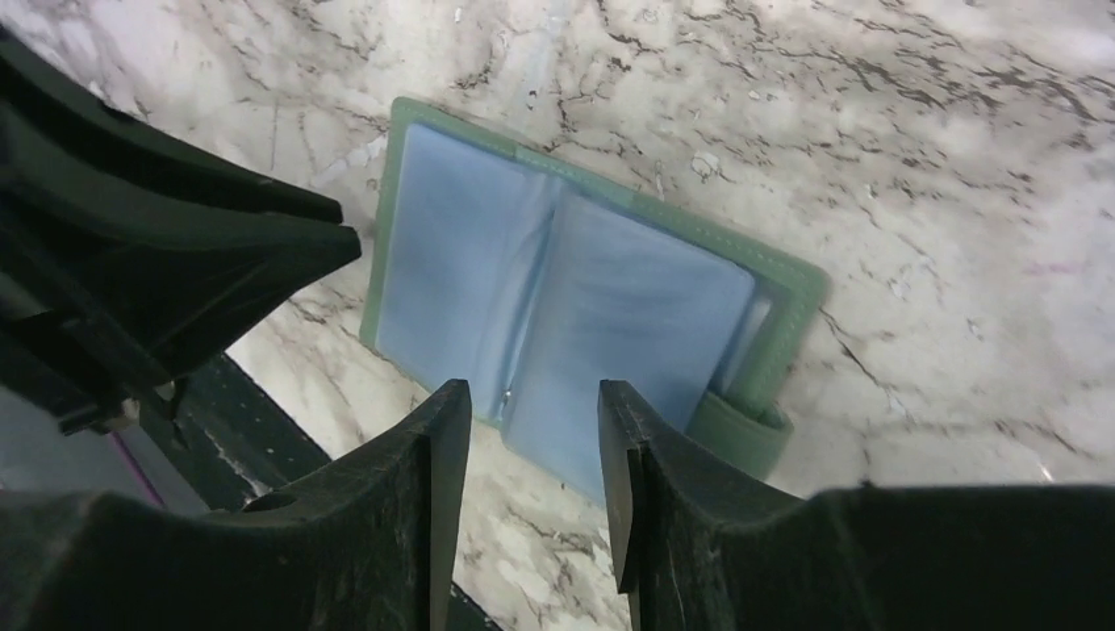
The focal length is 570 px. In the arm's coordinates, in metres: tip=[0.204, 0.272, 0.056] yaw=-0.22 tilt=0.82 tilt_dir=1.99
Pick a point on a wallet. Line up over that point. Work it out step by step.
Wallet: at (555, 283)
Spot straight below the gripper: (599, 355)
Offset right in the image ~ -0.017 m
Offset up in the image ~ 0.021 m
Image right, in the arm's axes = (cos(yaw), sin(yaw)) = (cos(-0.22), sin(-0.22)) = (0.976, -0.218)
Image up, in the arm's axes = (-sin(yaw), cos(yaw)) = (0.218, 0.976)
Move = offset right * image right + offset up * image up = -0.017 * (0.976, -0.218) + 0.021 * (0.218, 0.976) = (-0.012, 0.024) m
Goal = tip + move = (0.204, 0.272) + (-0.012, 0.024) = (0.192, 0.296) m
Distance to move = sqrt((-0.012)**2 + 0.024**2) = 0.027 m
Lined up to begin with (within 0.02 m)? 0.027 >= 0.02, so no
